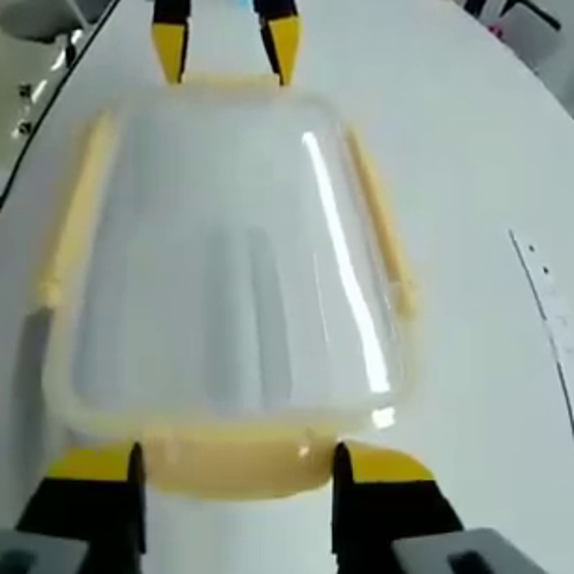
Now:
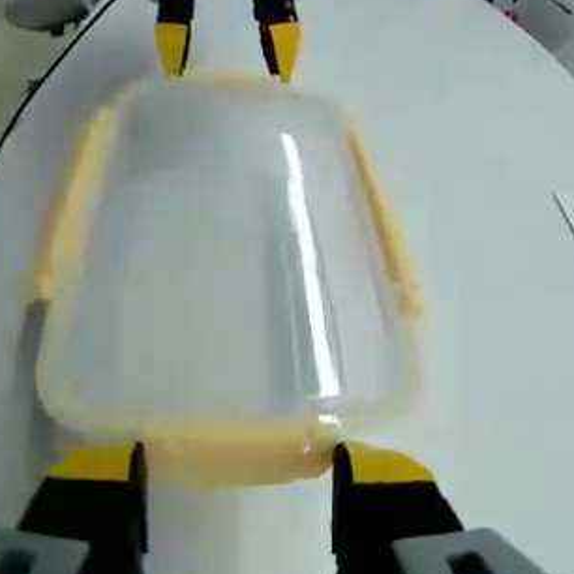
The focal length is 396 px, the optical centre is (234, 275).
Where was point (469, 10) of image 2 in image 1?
[458, 23]
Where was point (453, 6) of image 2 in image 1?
[441, 18]
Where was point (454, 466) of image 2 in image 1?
hidden
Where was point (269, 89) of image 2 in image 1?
moved
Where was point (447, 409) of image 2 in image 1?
[380, 433]
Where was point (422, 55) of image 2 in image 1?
[397, 89]
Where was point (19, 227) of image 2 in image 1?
[30, 275]
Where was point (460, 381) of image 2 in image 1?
[394, 410]
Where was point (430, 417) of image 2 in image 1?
[365, 438]
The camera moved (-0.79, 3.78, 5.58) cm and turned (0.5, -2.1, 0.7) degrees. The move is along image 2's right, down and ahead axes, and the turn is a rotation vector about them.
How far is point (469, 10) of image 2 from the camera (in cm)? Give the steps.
In image 1: (458, 23)
Lens distortion: too large to triangulate
Depth ≈ 79.3 cm
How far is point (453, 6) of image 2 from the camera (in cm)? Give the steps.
In image 1: (441, 18)
Lens distortion: too large to triangulate
Depth ≈ 76.6 cm
